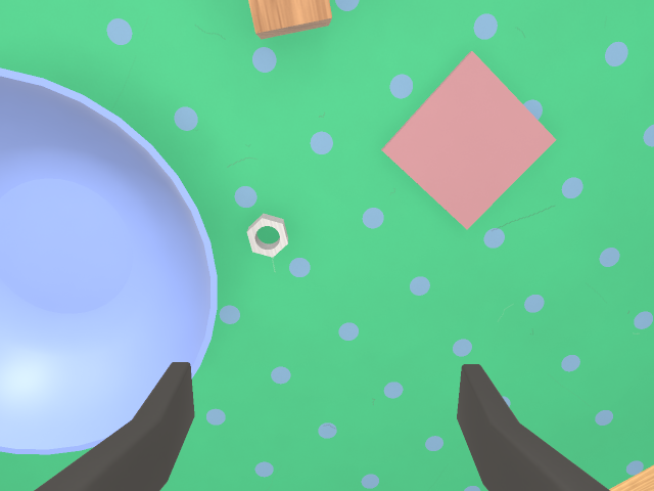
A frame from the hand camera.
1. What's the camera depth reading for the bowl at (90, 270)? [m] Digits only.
0.272
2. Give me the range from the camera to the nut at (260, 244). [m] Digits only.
0.269
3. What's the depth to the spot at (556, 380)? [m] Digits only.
0.312
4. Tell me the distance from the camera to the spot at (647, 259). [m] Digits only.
0.290
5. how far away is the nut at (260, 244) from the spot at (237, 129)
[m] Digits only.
0.061
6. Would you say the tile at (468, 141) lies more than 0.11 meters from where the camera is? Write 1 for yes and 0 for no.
1
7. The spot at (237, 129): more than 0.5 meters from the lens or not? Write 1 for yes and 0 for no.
0
